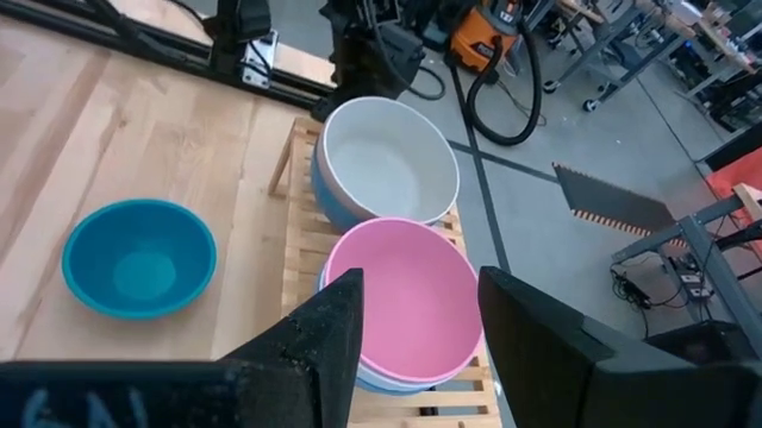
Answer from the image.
Question: Measured directly from the gripper's fingertips, is the white bowl at (x=387, y=167) more than 0.2 m away?
Answer: yes

Question: Considering only vertical motion in the image, which direction moves the gripper toward the pink bowl at (x=422, y=326)?
Answer: down

Question: In the frame, are the jaws right or left of the pink bowl at (x=422, y=326)?
Answer: left

Question: Is a 0.43 m forward movement of the gripper going to overshoot the pink bowl at (x=422, y=326) with the fingertips?
Answer: yes

